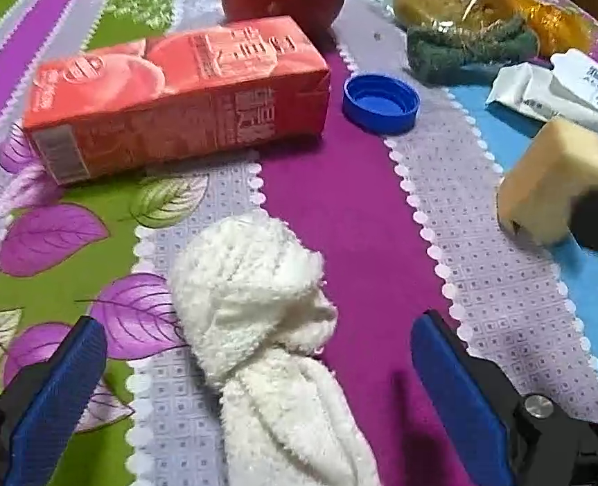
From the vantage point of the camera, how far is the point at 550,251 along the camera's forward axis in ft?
0.546

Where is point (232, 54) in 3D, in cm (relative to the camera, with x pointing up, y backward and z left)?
(8.2, -17.1, 2.8)

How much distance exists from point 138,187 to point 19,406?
0.118 m

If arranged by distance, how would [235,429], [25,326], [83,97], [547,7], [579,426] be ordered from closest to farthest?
[579,426] < [235,429] < [25,326] < [83,97] < [547,7]

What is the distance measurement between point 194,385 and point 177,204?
75 millimetres

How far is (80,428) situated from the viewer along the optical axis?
11.1cm

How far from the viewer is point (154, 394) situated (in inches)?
4.80

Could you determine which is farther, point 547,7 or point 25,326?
point 547,7

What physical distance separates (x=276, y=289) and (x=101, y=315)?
0.233ft

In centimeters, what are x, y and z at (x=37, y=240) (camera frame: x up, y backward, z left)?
(0.0, -15.0, 10.6)

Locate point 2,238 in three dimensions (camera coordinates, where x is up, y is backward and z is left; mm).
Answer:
(0, -149, 125)

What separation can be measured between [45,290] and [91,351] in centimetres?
5.6

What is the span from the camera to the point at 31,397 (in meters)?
0.072

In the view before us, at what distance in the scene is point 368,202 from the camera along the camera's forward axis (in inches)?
6.90

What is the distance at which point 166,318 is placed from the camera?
5.43 inches

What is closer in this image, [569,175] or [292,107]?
[569,175]

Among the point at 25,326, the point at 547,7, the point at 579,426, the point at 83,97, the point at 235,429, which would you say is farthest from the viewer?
the point at 547,7

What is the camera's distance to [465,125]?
214 mm

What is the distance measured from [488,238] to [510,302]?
0.031 m

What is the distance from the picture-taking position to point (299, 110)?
0.178 m

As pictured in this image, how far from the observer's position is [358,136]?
0.199m

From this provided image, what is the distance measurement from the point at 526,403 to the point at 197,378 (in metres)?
0.095

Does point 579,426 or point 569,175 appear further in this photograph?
point 569,175
